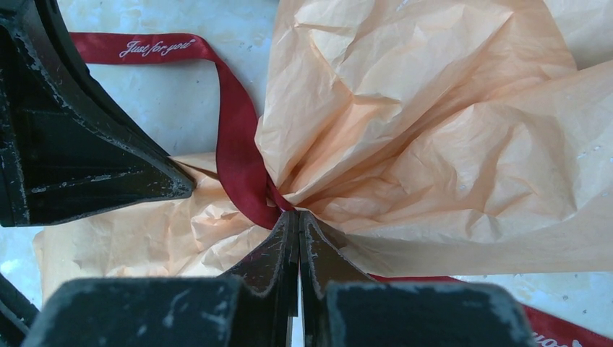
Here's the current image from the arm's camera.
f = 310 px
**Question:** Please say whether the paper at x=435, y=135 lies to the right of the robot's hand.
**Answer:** yep

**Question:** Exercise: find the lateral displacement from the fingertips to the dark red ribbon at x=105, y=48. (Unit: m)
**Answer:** About 0.156 m left.

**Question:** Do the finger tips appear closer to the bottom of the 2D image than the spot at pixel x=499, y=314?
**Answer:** Nope.

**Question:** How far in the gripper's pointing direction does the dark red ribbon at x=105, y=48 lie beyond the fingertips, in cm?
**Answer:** 15.6 cm from the fingertips.

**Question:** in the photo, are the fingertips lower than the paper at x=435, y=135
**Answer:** Yep.

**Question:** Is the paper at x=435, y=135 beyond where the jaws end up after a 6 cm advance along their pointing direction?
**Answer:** nope

